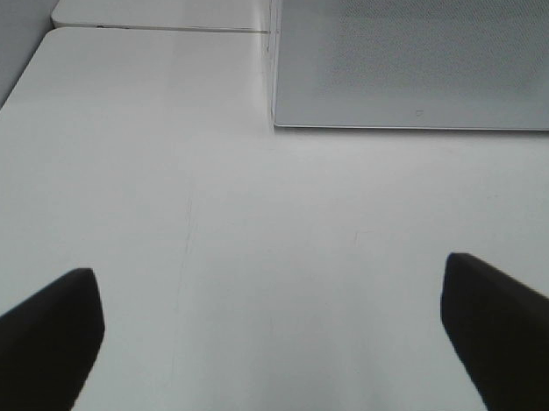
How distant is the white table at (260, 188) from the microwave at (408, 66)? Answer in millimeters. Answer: approx 207 millimeters
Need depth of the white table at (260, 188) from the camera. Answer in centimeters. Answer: It's about 47.7 centimeters away.
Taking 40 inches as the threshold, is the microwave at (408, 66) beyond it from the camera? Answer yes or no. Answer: no
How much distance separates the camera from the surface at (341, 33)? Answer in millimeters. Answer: Maybe 426 millimeters.
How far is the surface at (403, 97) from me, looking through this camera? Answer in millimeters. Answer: 494 millimeters or so.
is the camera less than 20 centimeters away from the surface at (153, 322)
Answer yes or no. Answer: no
